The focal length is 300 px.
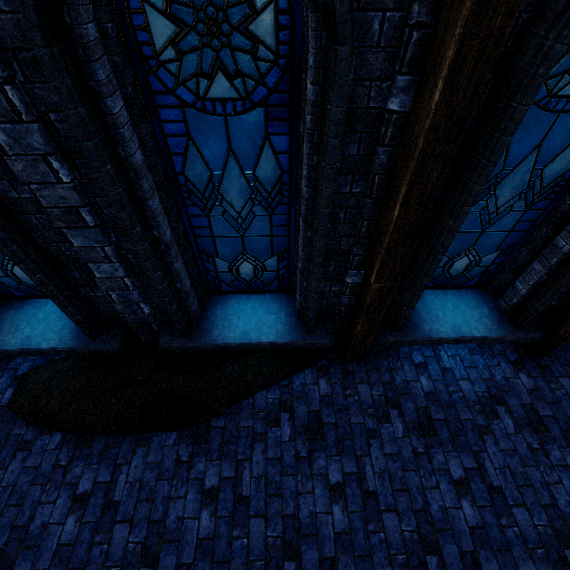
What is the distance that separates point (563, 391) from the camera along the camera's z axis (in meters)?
4.30

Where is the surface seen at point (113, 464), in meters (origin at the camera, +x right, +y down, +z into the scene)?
(-2.13, 2.23, 3.70)

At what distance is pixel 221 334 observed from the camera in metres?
4.17

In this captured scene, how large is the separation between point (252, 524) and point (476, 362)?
12.6 feet

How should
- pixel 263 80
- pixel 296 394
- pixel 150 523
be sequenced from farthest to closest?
pixel 296 394, pixel 150 523, pixel 263 80

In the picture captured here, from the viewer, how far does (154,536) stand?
3266mm

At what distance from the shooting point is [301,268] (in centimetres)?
345

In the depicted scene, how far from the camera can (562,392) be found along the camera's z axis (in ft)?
14.1

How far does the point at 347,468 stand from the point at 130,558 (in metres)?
2.54

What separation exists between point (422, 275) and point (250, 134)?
234 centimetres

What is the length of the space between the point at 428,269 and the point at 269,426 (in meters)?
2.82

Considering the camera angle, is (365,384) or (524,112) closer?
(524,112)

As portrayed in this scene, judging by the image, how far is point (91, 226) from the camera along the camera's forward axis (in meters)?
2.88

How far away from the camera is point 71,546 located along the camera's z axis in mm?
3212

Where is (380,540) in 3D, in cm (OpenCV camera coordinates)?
(104, 278, 325)

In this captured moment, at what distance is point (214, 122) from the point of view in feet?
8.61

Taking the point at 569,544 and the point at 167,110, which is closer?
the point at 167,110

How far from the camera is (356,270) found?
3.49 meters

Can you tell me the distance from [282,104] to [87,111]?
57.7 inches

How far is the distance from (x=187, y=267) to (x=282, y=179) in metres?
1.72

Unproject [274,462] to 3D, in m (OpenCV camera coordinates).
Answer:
(-0.13, 2.22, 3.72)

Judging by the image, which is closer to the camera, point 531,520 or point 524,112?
point 524,112

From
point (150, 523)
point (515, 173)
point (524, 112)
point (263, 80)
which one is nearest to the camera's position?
point (524, 112)
